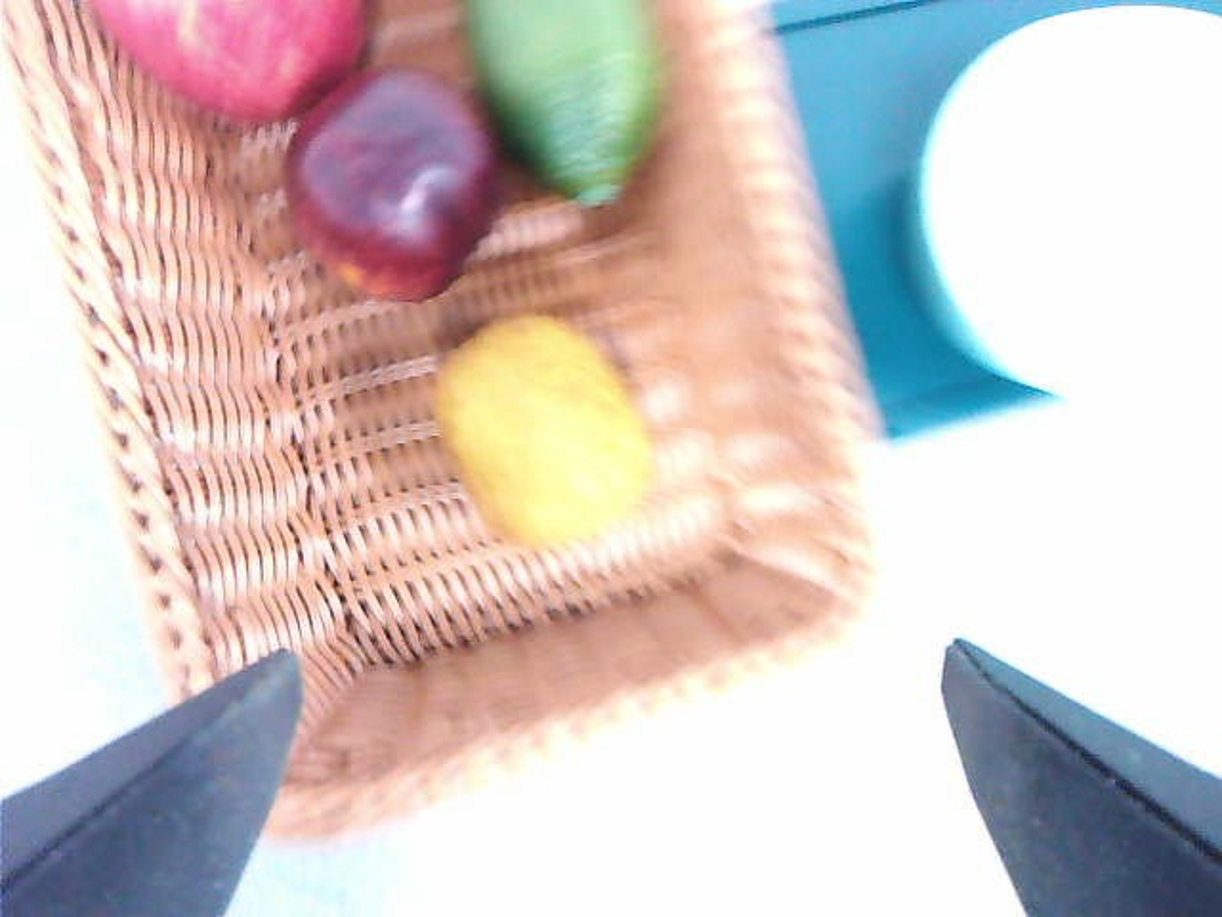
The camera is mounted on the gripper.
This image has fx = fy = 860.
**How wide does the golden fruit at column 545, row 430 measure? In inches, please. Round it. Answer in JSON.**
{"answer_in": 2}

